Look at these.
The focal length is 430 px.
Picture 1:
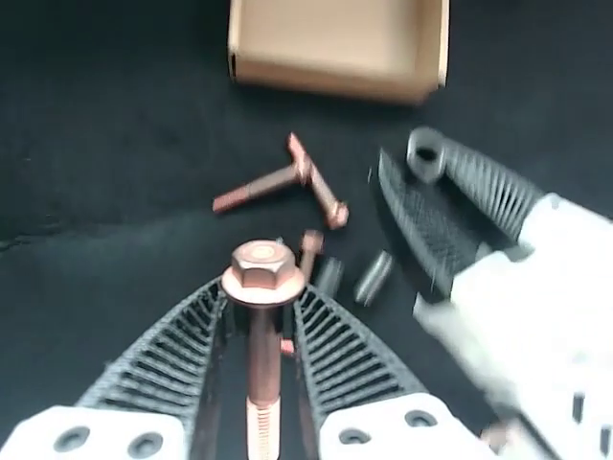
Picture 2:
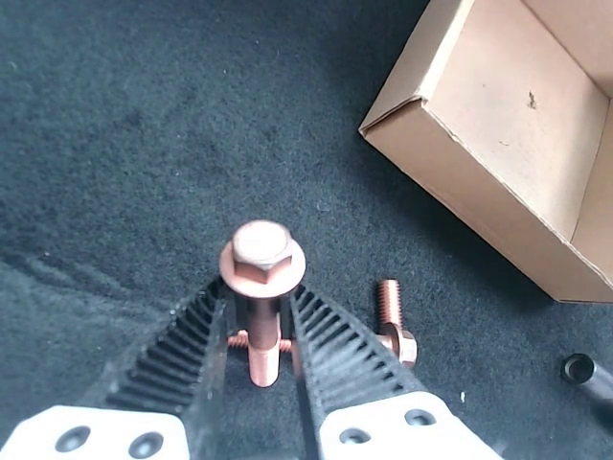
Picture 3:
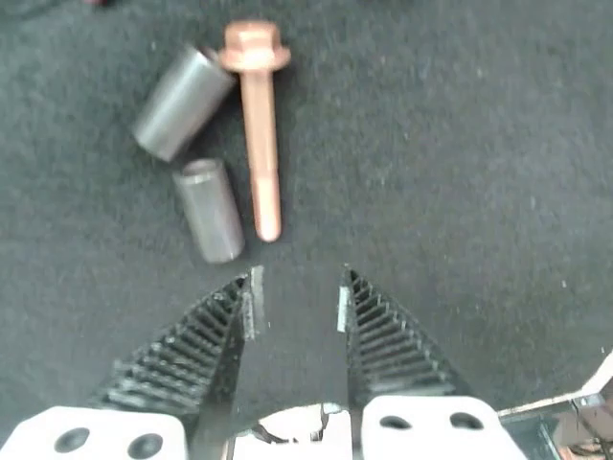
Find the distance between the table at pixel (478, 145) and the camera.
About 5.9 inches from the camera.
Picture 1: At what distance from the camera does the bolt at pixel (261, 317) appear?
4.6 inches or so.
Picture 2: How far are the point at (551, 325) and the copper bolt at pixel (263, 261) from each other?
Around 7.5 inches.
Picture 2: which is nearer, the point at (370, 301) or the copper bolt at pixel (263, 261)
The copper bolt at pixel (263, 261) is nearer the lens.
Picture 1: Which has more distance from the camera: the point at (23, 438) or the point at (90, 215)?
The point at (90, 215).
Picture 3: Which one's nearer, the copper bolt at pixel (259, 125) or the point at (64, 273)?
The closer one is the copper bolt at pixel (259, 125).
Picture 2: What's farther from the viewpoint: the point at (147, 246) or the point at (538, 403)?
The farther one is the point at (538, 403).
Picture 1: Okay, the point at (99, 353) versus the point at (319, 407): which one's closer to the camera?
That's the point at (319, 407).
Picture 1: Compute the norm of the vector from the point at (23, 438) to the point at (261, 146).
Around 10.8 inches.
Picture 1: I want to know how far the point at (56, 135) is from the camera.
It's roughly 12.0 inches from the lens.
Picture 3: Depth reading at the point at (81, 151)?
Roughly 5.7 inches.
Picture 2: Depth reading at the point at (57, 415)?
The depth is 2.8 inches.
